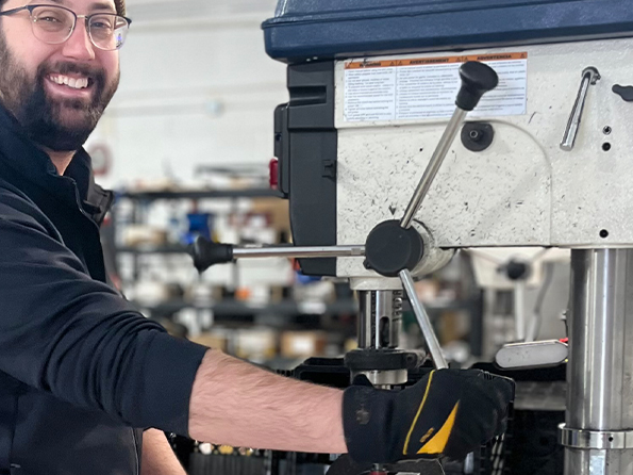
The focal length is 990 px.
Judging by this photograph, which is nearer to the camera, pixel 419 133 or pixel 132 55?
pixel 419 133

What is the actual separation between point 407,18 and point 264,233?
4.37 meters

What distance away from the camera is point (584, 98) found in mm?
1023

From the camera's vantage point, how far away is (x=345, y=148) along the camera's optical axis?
1095 millimetres

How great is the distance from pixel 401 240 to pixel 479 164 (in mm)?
123

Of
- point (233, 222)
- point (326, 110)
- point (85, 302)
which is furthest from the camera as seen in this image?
point (233, 222)

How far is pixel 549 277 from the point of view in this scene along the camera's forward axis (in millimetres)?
2756

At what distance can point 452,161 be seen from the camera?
1060mm

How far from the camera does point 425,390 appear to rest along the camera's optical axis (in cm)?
90

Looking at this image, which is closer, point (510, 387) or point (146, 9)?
point (510, 387)

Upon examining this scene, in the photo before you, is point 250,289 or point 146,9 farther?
point 146,9

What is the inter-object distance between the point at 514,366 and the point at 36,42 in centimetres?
72

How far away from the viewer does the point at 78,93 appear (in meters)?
1.28

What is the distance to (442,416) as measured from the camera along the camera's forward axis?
886 mm

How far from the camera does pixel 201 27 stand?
23.9ft

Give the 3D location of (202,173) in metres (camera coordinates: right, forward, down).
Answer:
(-0.77, 6.68, -0.43)

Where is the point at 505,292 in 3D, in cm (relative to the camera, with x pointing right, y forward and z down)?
(84, 456, 25)

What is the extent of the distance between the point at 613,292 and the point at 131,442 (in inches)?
23.1

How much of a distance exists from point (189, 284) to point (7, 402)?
470 cm

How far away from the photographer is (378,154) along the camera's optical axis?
1.08m

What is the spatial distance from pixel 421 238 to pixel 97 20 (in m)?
0.58

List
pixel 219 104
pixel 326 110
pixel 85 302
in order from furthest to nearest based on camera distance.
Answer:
1. pixel 219 104
2. pixel 326 110
3. pixel 85 302

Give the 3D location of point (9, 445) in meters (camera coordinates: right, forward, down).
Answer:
(-0.34, 1.05, 0.23)
